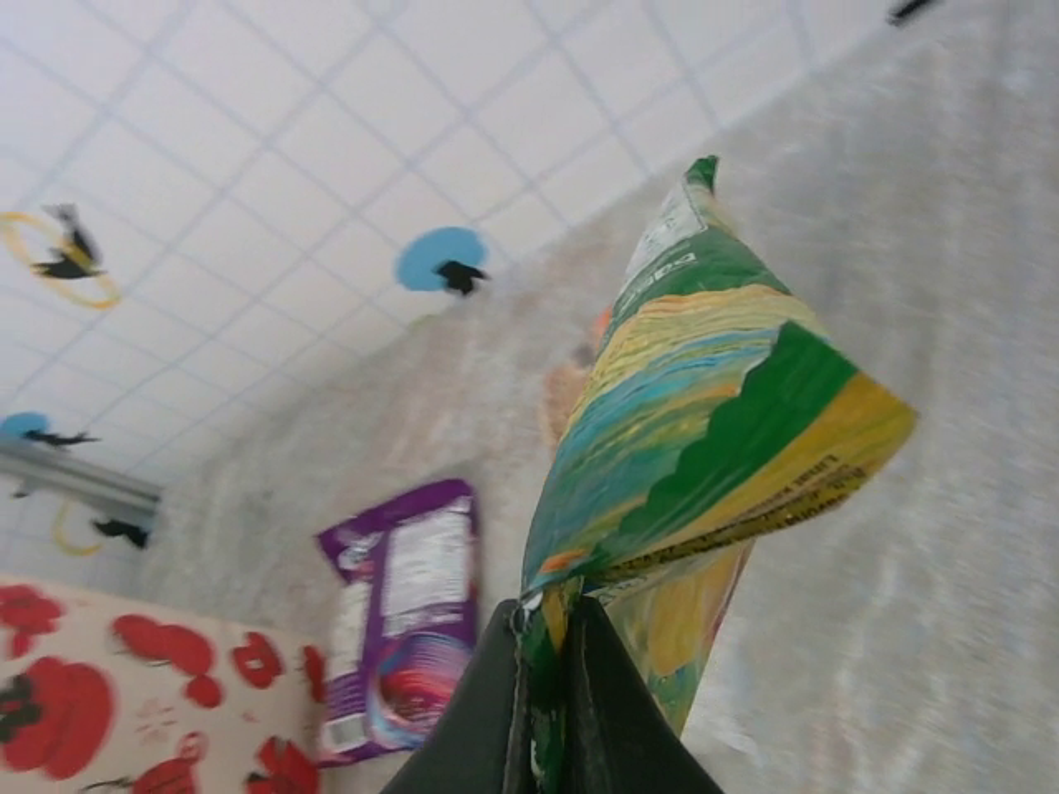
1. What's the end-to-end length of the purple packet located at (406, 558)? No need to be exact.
0.16 metres
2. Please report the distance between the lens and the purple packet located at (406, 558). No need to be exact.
0.42 metres
